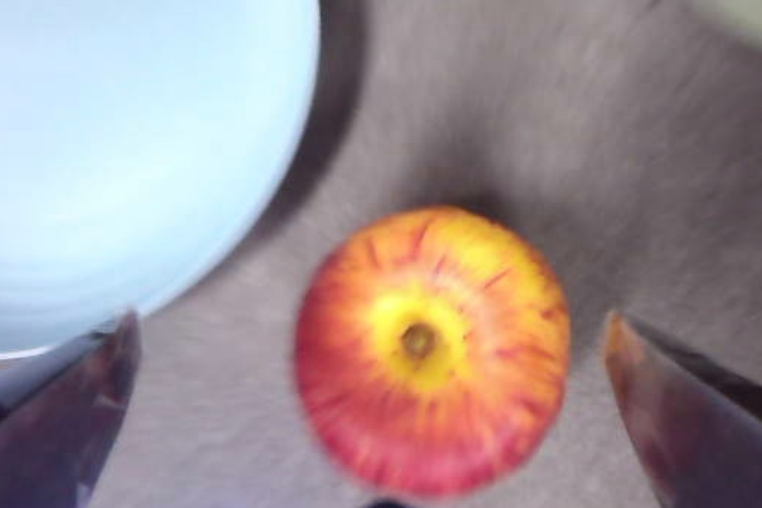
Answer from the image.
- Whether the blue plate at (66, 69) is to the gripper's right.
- No.
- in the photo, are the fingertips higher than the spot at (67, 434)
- Yes.
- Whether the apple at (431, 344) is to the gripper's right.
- Yes.
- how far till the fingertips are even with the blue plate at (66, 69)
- Approx. 11.3 cm.
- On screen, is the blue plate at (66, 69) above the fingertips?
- Yes.
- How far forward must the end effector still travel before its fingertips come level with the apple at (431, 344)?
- Approx. 1.2 cm.
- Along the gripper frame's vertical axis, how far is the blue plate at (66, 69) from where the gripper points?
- Up: 3.1 cm.
